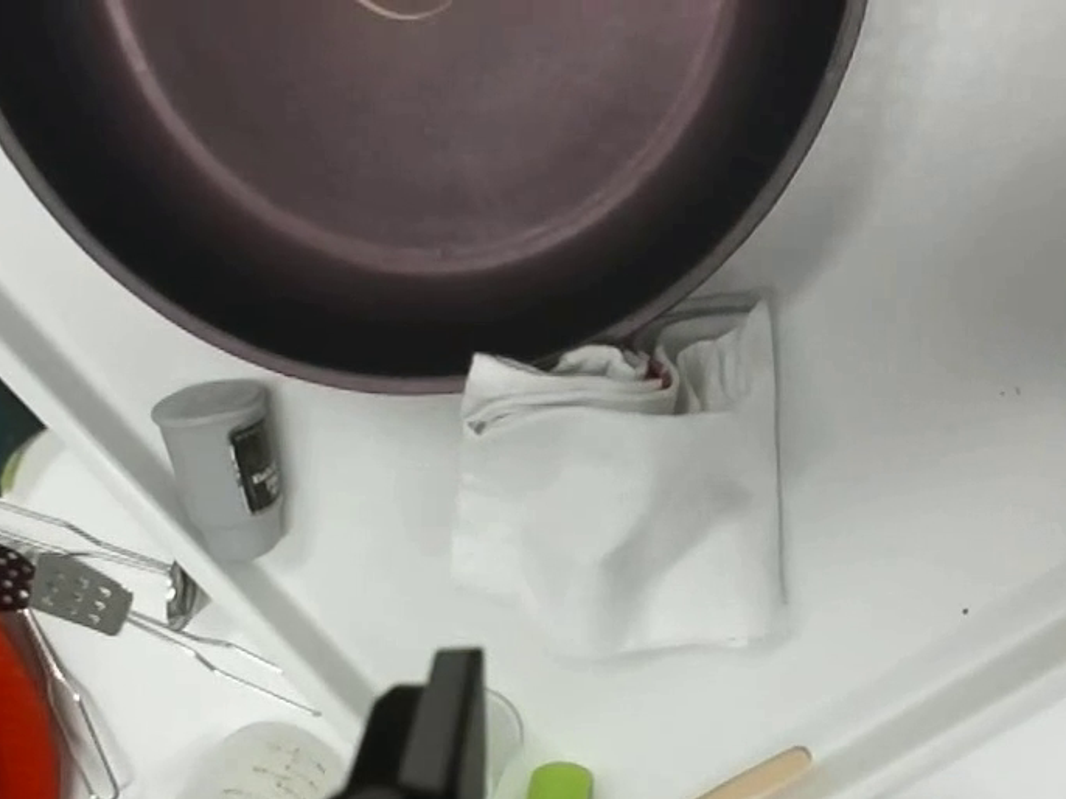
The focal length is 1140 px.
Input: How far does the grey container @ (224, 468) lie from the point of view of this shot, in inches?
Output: That's 18.4 in.
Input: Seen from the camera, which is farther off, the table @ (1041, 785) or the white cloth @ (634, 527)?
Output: I think the table.
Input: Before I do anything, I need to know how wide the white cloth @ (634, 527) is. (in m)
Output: My estimate is 0.129 m.
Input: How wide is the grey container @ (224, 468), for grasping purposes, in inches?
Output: My estimate is 1.7 in.
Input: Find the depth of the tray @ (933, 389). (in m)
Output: Estimated at 0.458 m.
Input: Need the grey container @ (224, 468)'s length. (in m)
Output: My estimate is 0.077 m.
